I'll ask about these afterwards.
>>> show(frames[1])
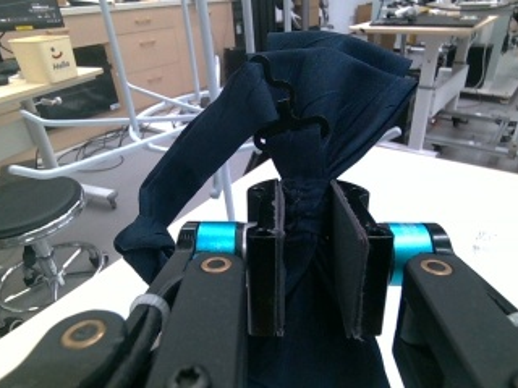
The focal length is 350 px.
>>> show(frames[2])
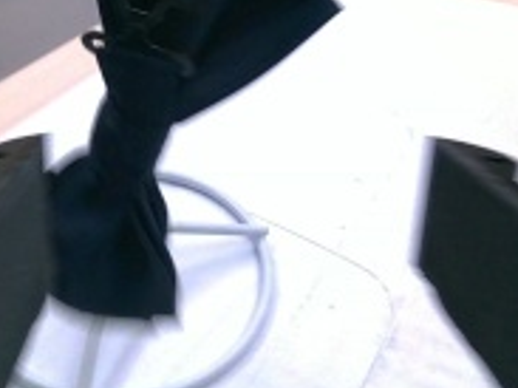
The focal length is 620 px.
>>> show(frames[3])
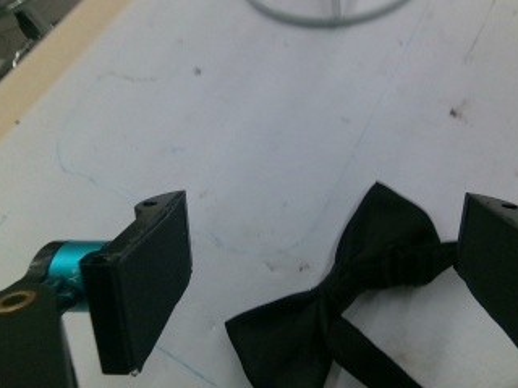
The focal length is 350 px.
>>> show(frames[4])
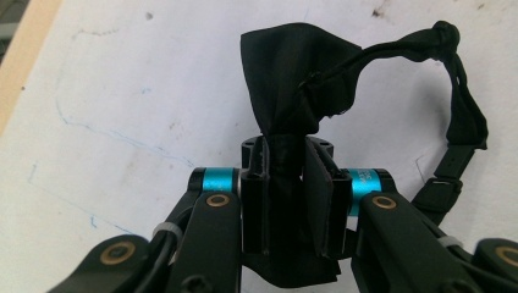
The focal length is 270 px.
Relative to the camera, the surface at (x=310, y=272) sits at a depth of 8.8 cm.
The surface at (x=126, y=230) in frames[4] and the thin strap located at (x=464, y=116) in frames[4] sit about 19.9 cm from each other.
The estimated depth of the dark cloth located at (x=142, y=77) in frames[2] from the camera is 15.0 cm.
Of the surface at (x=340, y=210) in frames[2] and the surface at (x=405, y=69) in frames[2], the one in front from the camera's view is the surface at (x=340, y=210) in frames[2].
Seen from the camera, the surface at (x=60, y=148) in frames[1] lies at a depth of 238.8 cm.
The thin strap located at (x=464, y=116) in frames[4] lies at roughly 12.5 cm from the camera.
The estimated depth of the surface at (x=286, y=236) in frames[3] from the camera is 17.0 cm.
